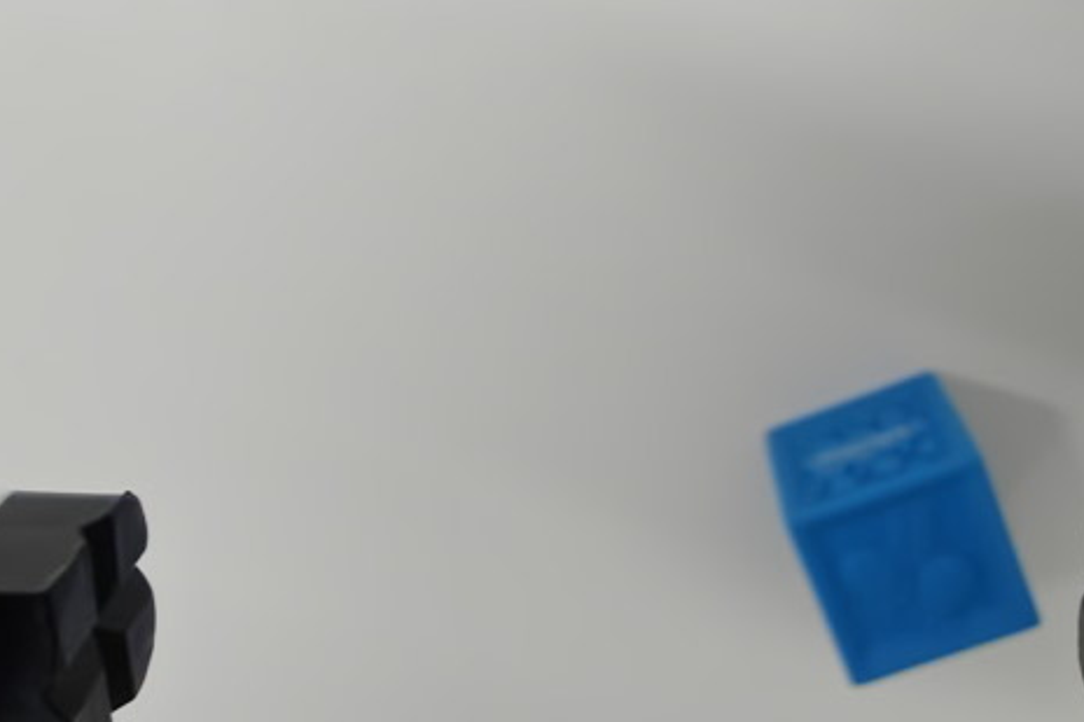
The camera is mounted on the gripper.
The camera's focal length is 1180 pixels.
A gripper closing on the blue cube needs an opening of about 52 millimeters.
